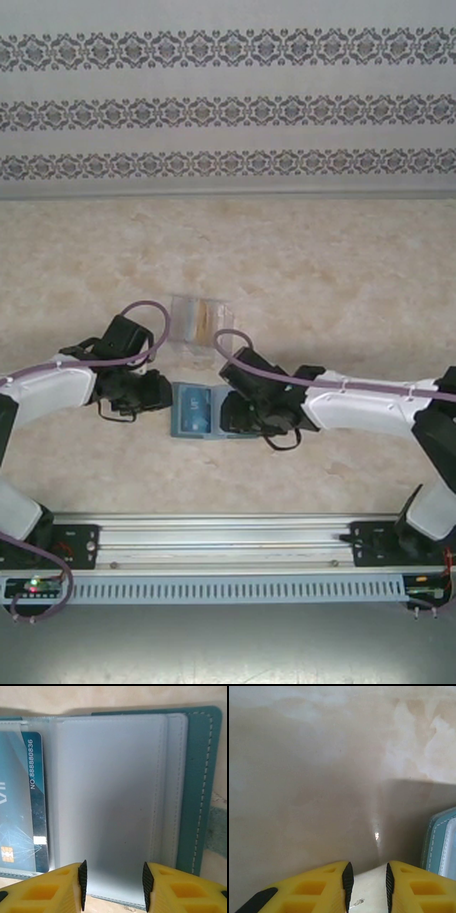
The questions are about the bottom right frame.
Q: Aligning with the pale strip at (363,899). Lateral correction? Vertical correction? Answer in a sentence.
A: Correction is 0.1 inches to the left and 0.8 inches down.
